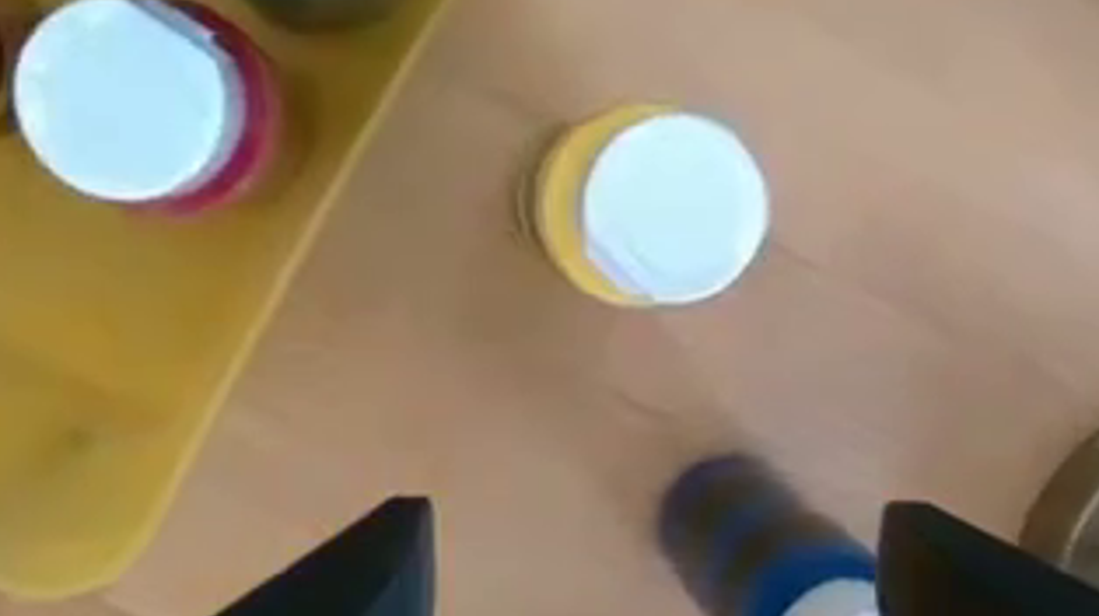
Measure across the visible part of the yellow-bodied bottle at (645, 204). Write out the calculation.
Real span ≈ 2.8 cm
Edges: (645, 106), (645, 306)
Span in pixels = 306 - 106 = 200 px
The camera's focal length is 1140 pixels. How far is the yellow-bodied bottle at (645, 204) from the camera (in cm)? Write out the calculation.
Depth = focal length × real span / span in pixels = 1140 × 2.8 / 200 = 16.0 cm
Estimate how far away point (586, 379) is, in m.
0.265
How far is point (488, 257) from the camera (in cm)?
25.9
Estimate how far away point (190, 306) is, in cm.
25.2
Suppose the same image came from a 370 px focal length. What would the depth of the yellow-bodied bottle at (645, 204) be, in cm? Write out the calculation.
Depth = focal length × real span / span in pixels = 370 × 2.8 / 200 = 5.2 cm
